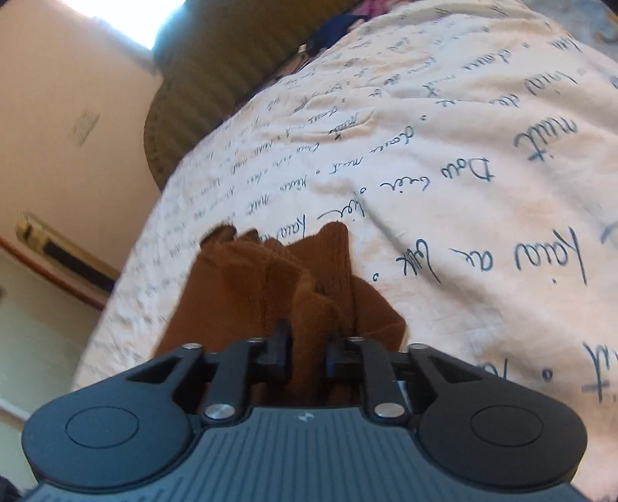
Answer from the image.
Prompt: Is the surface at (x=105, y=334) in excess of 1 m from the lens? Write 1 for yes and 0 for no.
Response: 0

